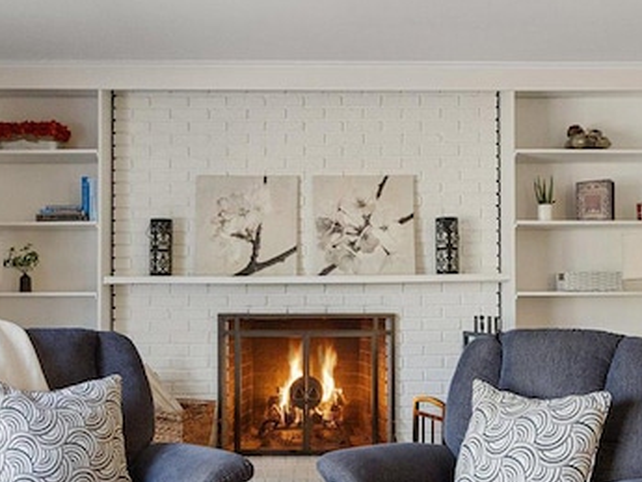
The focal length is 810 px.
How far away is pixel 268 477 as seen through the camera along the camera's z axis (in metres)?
4.02

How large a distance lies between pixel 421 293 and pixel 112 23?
81.4 inches

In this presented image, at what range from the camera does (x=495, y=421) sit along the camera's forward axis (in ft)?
8.57

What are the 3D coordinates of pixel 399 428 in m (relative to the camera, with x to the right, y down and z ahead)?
(0.42, 1.02, 4.36)

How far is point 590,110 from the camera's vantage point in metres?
4.70

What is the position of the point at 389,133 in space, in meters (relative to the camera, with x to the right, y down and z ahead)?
(0.38, -0.59, 4.53)

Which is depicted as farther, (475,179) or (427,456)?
(475,179)

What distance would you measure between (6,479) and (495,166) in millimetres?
3037

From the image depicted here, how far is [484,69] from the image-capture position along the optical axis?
4.39 meters

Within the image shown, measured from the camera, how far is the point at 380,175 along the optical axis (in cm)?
449

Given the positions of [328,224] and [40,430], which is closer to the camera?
[40,430]

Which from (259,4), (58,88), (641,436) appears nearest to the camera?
(641,436)

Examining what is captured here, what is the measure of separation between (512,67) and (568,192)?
0.79 meters

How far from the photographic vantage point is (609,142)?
15.0 ft

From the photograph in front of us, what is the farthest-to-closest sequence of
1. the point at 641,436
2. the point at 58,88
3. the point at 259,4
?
the point at 58,88 > the point at 259,4 > the point at 641,436

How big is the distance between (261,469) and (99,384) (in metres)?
1.56

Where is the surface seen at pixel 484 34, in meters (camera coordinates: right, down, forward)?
(0.77, -0.97, 3.90)

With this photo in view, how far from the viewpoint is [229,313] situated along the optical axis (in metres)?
4.39

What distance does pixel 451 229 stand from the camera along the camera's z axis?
438 centimetres

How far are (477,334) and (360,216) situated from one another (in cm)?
89

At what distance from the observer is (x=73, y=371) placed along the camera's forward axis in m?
2.93

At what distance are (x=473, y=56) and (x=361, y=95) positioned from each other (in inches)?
25.1

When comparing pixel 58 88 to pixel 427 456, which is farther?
pixel 58 88
